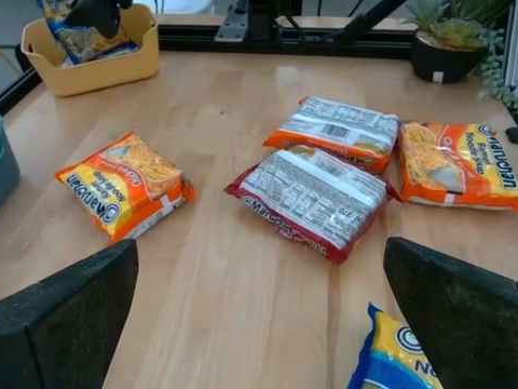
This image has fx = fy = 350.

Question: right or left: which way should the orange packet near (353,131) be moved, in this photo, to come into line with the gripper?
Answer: Left.

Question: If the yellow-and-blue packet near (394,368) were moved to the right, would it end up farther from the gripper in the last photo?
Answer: Yep.

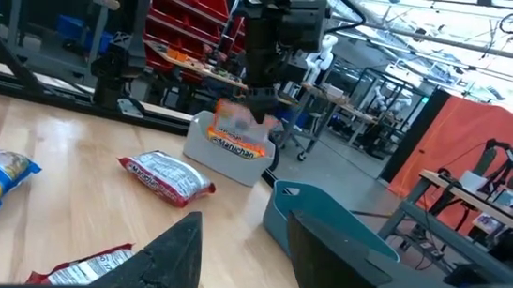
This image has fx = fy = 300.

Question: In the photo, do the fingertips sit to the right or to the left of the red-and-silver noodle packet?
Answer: Right.

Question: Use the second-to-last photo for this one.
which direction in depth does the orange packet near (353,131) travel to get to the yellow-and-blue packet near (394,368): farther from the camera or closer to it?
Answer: Closer.

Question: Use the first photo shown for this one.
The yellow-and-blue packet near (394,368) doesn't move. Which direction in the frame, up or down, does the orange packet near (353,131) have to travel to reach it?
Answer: Down.

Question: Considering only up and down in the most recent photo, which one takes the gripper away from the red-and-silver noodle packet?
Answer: Up.

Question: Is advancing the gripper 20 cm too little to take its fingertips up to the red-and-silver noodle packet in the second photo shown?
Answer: Nope.

